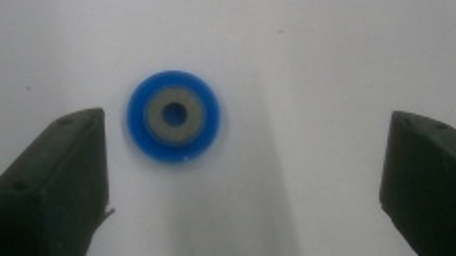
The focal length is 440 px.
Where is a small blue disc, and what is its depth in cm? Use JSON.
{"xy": [174, 111], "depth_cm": 14.4}
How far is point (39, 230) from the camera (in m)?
0.07
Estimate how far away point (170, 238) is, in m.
0.14
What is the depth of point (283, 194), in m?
0.14
